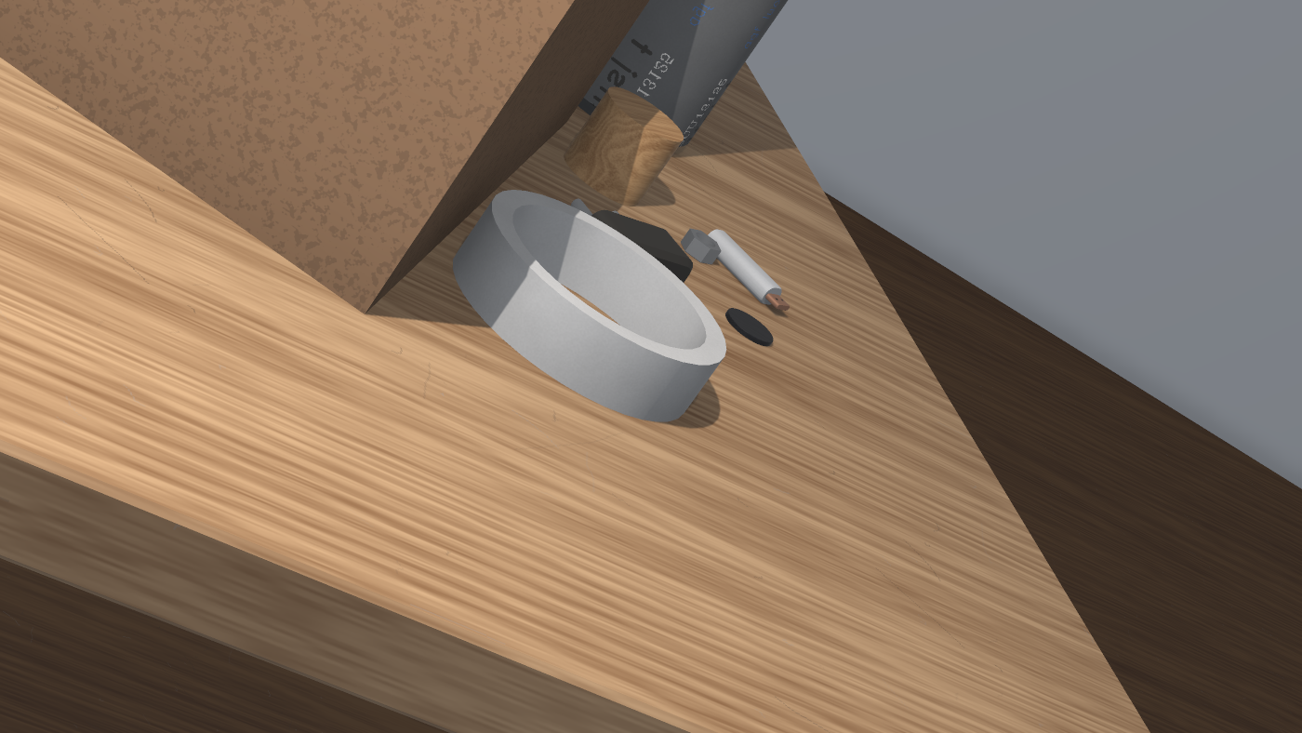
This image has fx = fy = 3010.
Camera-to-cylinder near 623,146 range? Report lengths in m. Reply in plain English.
1.134m.
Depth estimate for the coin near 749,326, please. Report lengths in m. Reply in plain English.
About 1.107m from the camera.
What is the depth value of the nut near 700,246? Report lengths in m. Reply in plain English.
That's 1.141m.
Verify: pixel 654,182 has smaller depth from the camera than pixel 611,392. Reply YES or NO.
NO
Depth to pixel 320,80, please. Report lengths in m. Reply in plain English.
0.890m.
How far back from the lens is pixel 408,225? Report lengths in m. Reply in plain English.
Around 0.897m.
